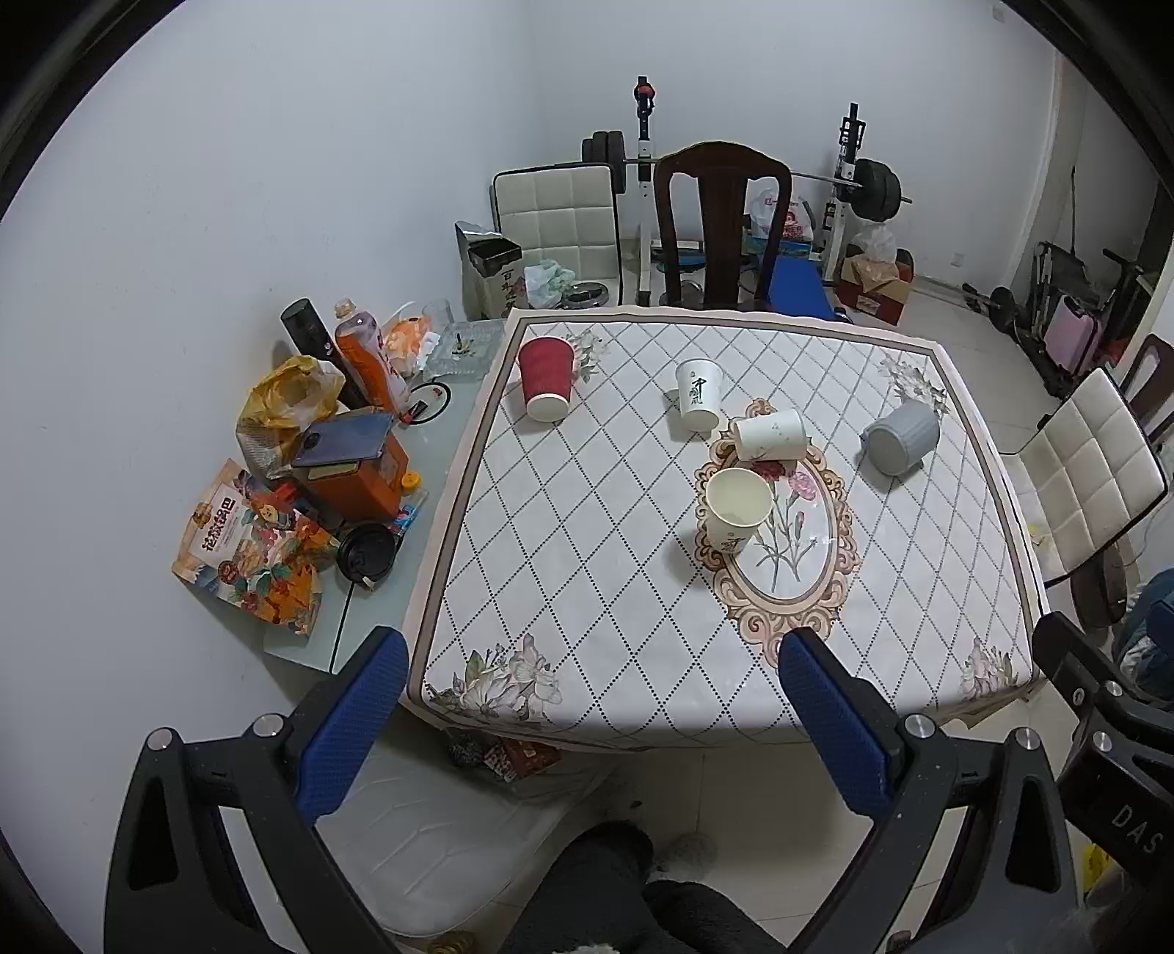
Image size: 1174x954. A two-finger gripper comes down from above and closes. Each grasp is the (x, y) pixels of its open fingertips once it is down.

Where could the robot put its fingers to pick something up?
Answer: [[698, 498], [773, 524]]

